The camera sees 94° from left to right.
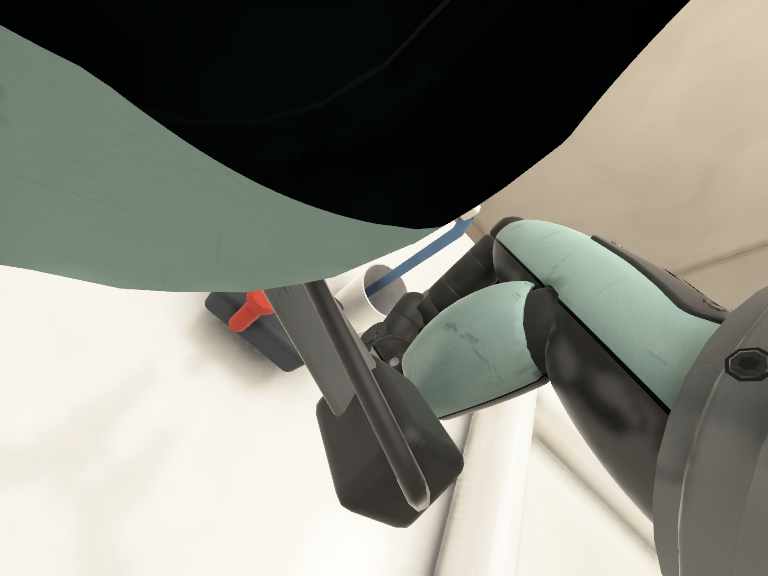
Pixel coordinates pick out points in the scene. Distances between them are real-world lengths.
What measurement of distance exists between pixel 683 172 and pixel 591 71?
7.904ft

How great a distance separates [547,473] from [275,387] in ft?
1.669

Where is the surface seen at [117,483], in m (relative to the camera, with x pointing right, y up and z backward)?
(-0.207, -0.152, -0.279)

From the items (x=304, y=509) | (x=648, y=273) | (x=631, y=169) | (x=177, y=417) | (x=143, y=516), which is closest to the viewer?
(x=648, y=273)

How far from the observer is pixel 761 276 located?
176.7cm

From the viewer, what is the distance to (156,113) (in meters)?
0.042

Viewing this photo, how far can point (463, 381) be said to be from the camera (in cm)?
7.9

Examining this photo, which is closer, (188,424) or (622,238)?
(188,424)

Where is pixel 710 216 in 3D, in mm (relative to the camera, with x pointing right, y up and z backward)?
(1721, 377, -1887)

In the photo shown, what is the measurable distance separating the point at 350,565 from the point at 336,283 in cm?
31.5

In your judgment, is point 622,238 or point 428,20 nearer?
point 428,20

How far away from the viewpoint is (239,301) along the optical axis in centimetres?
31.7

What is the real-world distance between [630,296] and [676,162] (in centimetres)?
232.9

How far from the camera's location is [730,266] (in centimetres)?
192.7

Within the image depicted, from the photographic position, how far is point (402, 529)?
412 mm

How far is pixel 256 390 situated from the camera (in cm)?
37.0

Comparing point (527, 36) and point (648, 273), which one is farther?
point (648, 273)

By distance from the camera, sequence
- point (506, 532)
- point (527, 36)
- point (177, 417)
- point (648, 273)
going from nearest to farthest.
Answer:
point (527, 36), point (648, 273), point (177, 417), point (506, 532)

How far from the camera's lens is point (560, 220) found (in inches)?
86.86

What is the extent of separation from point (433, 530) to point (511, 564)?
3.68 inches

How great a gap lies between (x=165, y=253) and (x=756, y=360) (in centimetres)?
5.6

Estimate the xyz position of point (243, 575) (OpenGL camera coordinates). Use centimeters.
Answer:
(-12.0, -24.5, -30.5)

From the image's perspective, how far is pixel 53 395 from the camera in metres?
0.275
